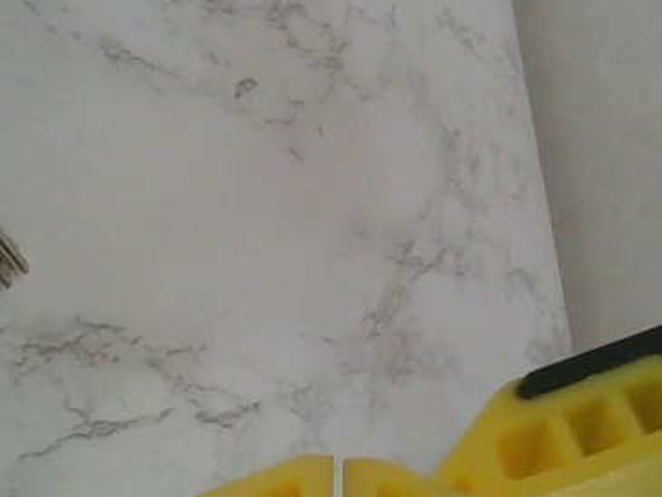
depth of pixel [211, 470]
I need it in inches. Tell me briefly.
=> The z-distance from the camera to pixel [211, 470] is 7.9 in.
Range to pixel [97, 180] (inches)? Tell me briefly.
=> In this image, the depth of pixel [97, 180] is roughly 7.1 in.
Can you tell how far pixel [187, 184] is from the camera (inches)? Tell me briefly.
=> Relative to the camera, pixel [187, 184] sits at a depth of 8.3 in.
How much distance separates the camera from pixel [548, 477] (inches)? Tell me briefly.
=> From the lens, pixel [548, 477] is about 4.5 in away.
